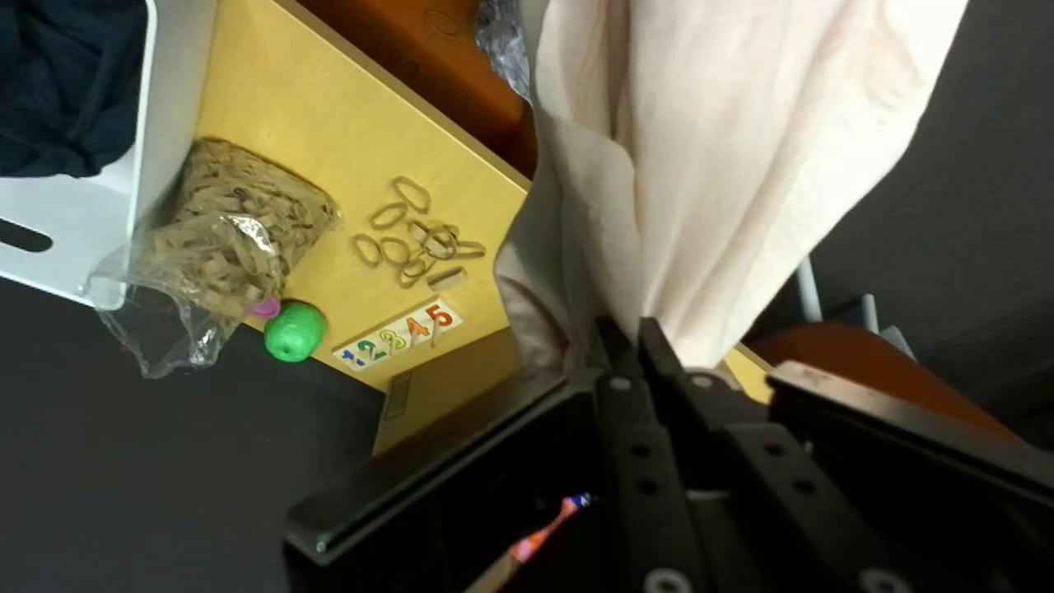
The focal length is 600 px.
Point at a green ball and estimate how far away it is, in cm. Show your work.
Position in the image: (295, 331)
Edge pixels: (272, 356), (317, 309)
Size in pixels = sqrt((317 - 272)**2 + (356 - 309)**2) = 65 px
Actual size ~ 8.5 cm
Depth = focal length * actual size / size in pixels = 600 * 8.5 / 65 = 78.5 cm
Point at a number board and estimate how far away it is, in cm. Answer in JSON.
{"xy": [398, 333], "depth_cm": 88.3}
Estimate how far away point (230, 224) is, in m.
0.596
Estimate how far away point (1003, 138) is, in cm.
142.4
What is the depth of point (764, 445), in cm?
9.8
